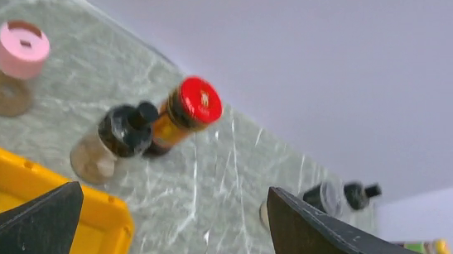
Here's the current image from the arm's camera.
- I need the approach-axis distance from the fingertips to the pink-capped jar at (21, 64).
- 0.183 m
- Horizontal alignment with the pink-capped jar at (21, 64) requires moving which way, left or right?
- Left
